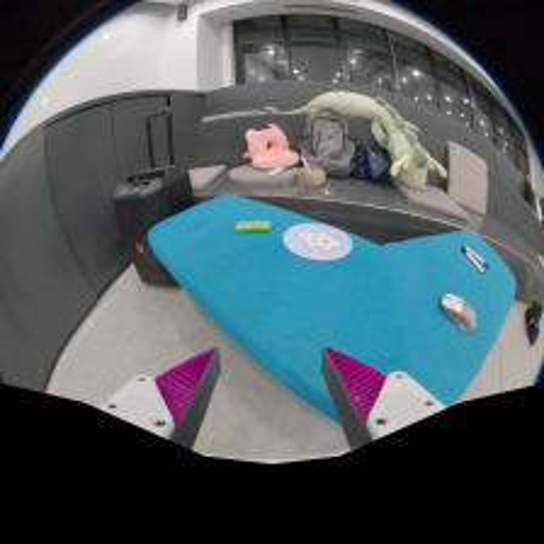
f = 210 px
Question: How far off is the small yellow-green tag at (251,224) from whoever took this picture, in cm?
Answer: roughly 65.4 centimetres

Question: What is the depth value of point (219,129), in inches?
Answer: roughly 49.1 inches

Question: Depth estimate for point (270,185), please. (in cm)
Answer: roughly 104.0 centimetres

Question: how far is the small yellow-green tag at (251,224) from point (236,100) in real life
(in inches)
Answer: roughly 66.5 inches

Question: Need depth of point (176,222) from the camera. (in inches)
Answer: roughly 29.2 inches

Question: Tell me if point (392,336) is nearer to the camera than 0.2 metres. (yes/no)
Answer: no

